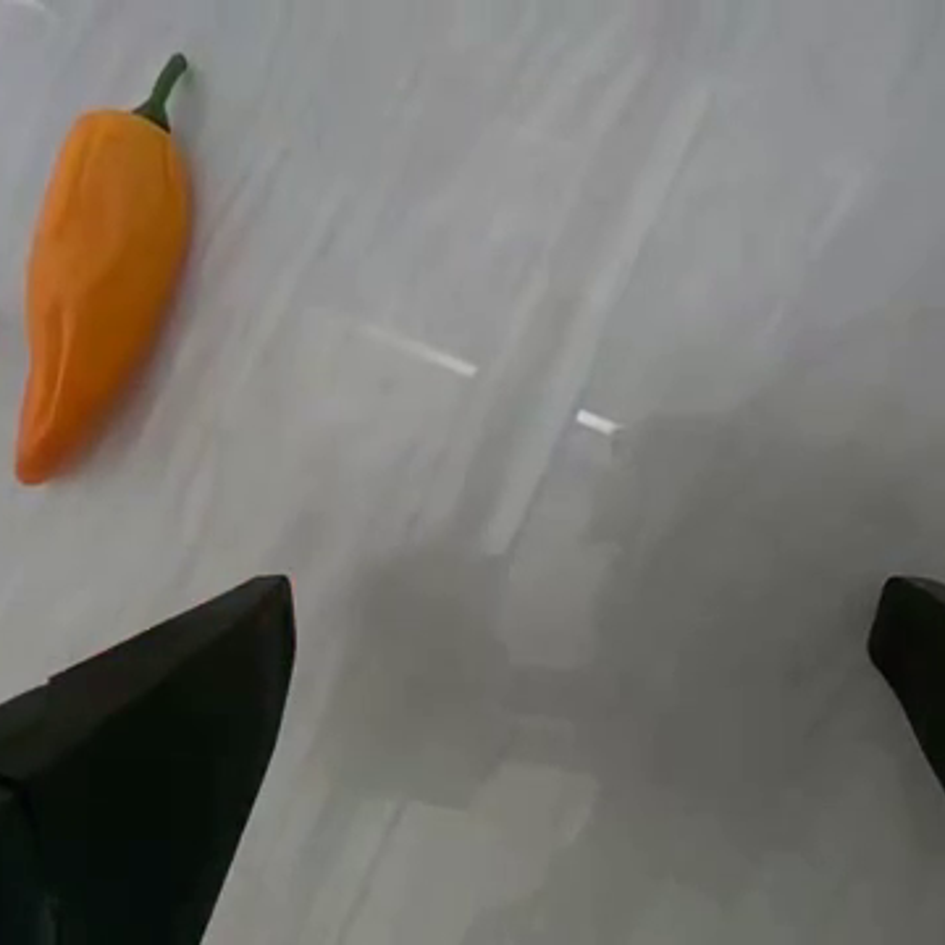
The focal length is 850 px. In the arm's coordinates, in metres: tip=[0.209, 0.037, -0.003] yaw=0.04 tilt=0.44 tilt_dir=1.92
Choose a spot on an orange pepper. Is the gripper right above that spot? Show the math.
Orange pepper: at (101, 261)
Where the gripper would land: (595, 625)
Error right in the picture: about -0.068 m
Error up in the picture: about 0.052 m
Picture right, in the arm's axes = (cos(yaw), sin(yaw)) = (cos(0.04), sin(0.04)) = (0.999, 0.040)
Picture up, in the arm's axes = (-sin(yaw), cos(yaw)) = (-0.040, 0.999)
Move = error right * picture right + error up * picture up = -0.068 * (0.999, 0.040) + 0.052 * (-0.040, 0.999) = (-0.070, 0.049) m
Target = tip + move = (0.209, 0.037) + (-0.070, 0.049) = (0.139, 0.086) m
Distance to move = sqrt((-0.070)^2 + 0.049^2) = 0.085 m
Lined up (within 0.02 m)? 0.085 >= 0.02, so no
